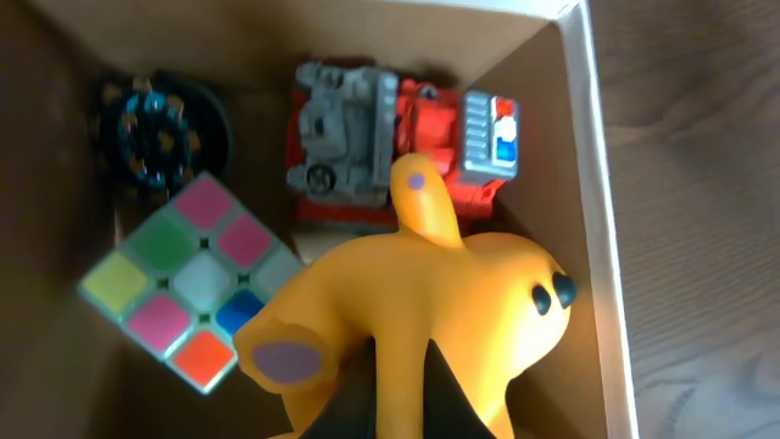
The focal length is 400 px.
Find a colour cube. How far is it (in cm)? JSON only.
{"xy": [190, 276], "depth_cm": 13.5}
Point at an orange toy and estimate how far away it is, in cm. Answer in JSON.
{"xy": [412, 285], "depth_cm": 9.4}
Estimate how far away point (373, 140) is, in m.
0.157
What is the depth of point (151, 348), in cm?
13.0
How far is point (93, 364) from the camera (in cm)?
15.3
